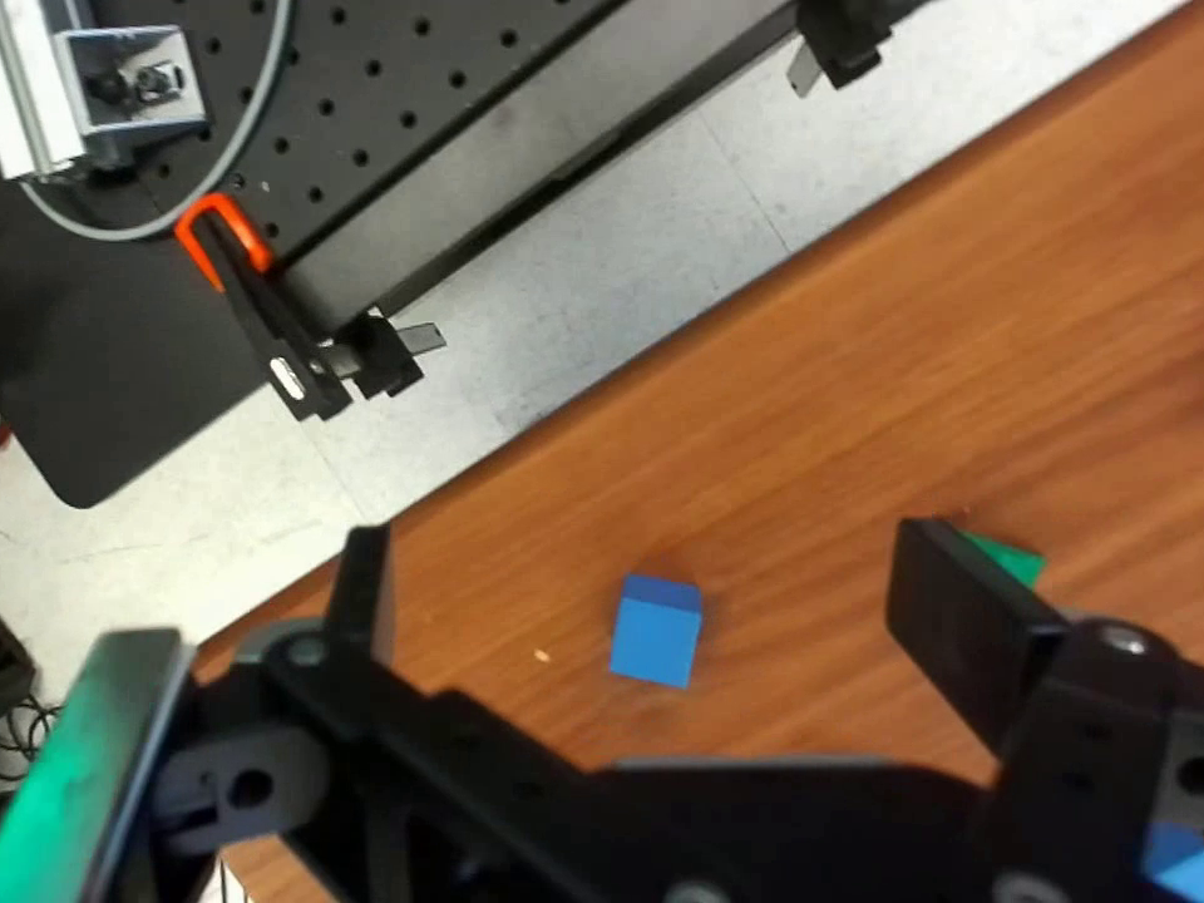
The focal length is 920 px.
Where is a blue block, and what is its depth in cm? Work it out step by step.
Location: (660, 606)
Endpoints: (647, 679), (666, 581)
Size in pixels = √((666 − 647)² + (679 − 581)²) = 100 px
Actual size ≈ 3.8 cm
Distance = focal length × actual size ÷ size in pixels = 920 × 3.8 ÷ 100 = 35.0 cm
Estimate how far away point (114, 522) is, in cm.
134.2
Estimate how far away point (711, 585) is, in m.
0.361
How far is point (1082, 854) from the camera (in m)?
0.072
